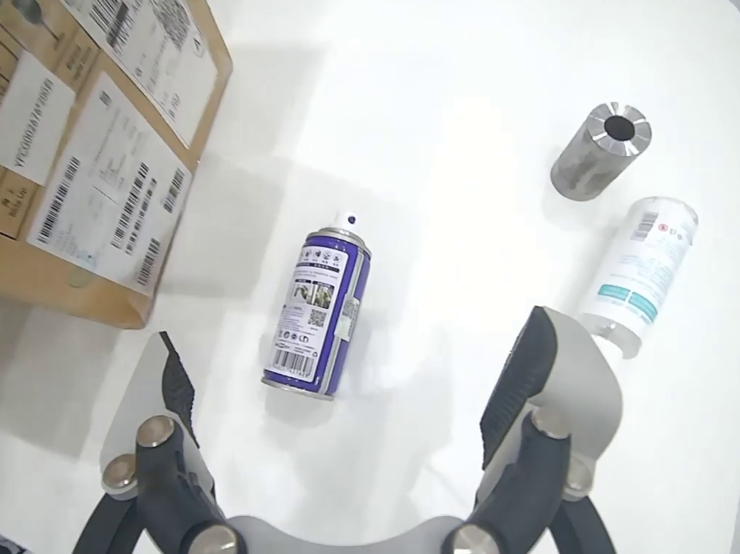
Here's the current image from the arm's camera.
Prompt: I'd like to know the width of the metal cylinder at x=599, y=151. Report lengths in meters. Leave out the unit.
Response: 0.04

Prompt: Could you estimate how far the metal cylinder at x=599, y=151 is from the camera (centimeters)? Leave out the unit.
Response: 20

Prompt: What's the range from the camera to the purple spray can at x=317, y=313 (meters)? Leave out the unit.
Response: 0.20

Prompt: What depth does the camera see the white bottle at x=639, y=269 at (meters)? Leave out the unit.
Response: 0.20

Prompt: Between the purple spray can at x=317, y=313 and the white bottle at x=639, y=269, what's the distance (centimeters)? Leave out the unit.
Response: 18

